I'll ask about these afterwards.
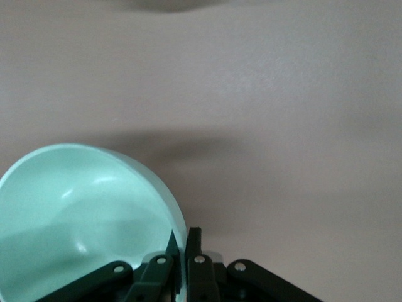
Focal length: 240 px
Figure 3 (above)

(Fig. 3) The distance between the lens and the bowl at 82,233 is one hundred ninety-eight millimetres.
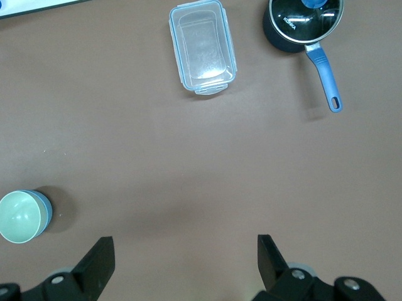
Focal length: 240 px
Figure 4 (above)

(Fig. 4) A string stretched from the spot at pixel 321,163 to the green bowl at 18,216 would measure eight hundred forty-six millimetres.
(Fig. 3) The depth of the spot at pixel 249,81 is two hundred seventeen millimetres.
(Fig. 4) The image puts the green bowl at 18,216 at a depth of six hundred sixty-four millimetres.
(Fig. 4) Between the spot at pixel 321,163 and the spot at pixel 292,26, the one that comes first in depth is the spot at pixel 292,26.
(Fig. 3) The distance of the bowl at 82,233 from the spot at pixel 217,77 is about one hundred seventy-five millimetres.
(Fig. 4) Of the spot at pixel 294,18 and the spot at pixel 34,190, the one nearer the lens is the spot at pixel 294,18.
